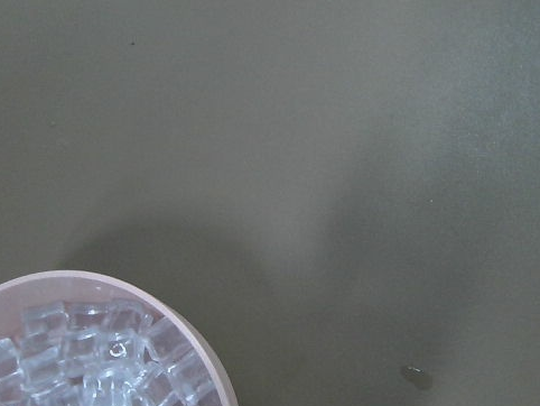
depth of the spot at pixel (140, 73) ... 41.3 cm
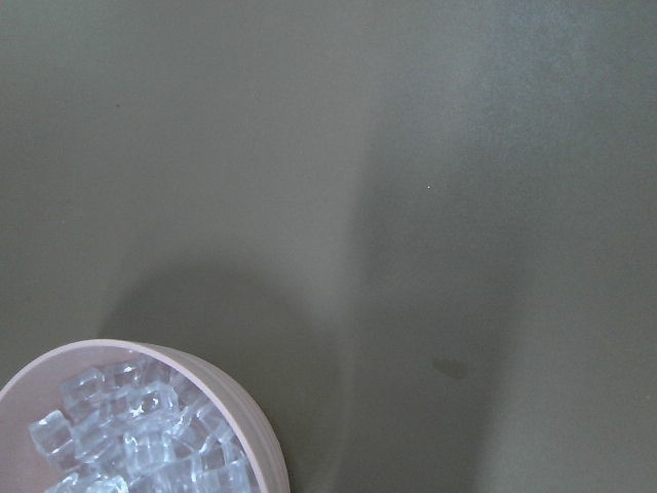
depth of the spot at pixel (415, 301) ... 30.8 cm
